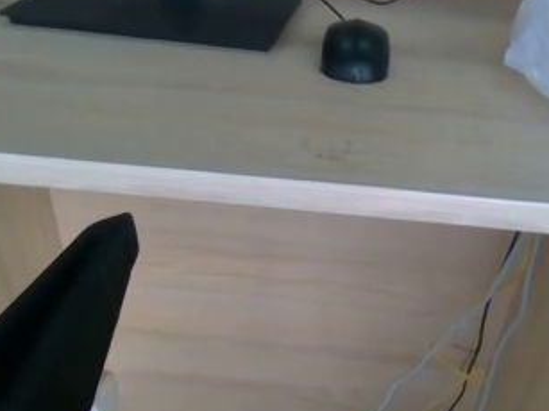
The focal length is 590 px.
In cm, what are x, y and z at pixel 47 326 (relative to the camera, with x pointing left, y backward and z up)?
(3.6, -9.5, -2.0)

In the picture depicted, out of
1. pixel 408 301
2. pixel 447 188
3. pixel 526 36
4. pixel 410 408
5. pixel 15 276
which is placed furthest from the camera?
pixel 410 408

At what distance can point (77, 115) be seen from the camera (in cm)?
35.4

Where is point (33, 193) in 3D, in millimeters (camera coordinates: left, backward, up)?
(336, -846, 13)

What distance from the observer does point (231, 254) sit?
912 millimetres

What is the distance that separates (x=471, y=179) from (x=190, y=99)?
182 mm

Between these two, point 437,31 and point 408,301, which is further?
point 408,301

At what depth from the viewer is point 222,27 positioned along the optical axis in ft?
1.607

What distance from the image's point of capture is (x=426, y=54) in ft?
1.563

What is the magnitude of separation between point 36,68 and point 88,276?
1.146 feet

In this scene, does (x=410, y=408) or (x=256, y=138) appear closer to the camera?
(x=256, y=138)

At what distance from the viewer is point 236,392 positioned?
1.088m

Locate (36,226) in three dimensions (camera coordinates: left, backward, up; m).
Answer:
(0.338, -0.860, -0.032)

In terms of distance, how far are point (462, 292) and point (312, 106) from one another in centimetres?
60.8

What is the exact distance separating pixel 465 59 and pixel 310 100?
164 mm

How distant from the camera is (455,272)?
86.9cm

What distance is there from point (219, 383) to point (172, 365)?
93 millimetres

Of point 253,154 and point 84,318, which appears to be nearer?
point 84,318

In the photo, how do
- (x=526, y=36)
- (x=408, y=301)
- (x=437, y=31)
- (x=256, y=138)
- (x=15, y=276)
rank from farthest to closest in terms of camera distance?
(x=408, y=301)
(x=15, y=276)
(x=437, y=31)
(x=526, y=36)
(x=256, y=138)

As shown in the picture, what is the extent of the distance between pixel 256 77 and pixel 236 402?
83.9cm

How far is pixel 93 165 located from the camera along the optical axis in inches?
11.99

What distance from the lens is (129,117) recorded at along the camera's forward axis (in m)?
0.354

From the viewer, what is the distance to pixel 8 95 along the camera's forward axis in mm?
375
